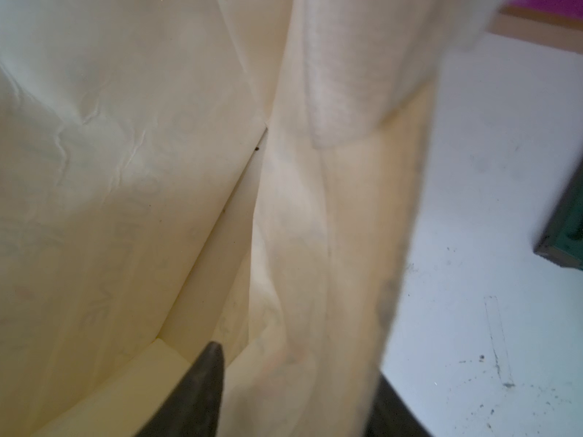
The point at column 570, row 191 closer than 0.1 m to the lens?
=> no
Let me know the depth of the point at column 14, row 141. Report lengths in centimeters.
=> 14.0 cm
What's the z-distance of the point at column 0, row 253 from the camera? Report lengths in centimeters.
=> 16.1 cm
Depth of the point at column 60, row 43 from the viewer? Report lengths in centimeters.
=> 13.4 cm
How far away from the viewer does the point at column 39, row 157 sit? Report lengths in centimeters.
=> 15.3 cm
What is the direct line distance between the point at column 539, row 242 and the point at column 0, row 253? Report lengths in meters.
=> 0.466 m
